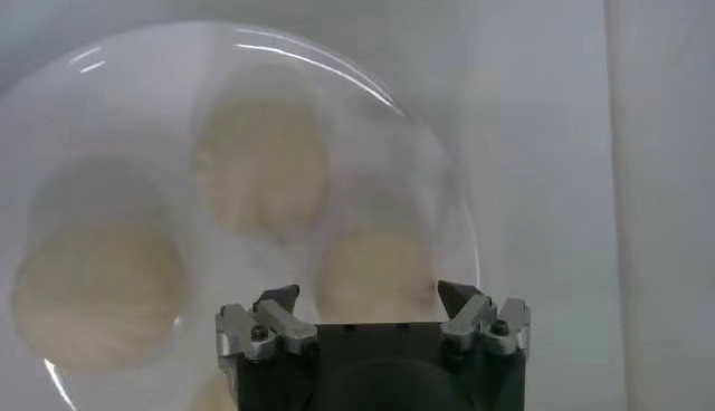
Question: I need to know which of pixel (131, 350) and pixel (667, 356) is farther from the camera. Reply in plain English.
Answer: Pixel (667, 356) sits farther back.

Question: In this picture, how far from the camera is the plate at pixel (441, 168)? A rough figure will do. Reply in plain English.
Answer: Estimated at 26 centimetres.

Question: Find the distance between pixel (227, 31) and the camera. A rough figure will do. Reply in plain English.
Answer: Looks like 22 centimetres.

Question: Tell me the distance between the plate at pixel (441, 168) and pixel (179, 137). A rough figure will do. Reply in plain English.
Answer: 17 centimetres or so.

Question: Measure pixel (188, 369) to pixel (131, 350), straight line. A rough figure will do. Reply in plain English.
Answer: Close to 3 centimetres.

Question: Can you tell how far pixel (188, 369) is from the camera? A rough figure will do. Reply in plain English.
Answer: Maybe 22 centimetres.

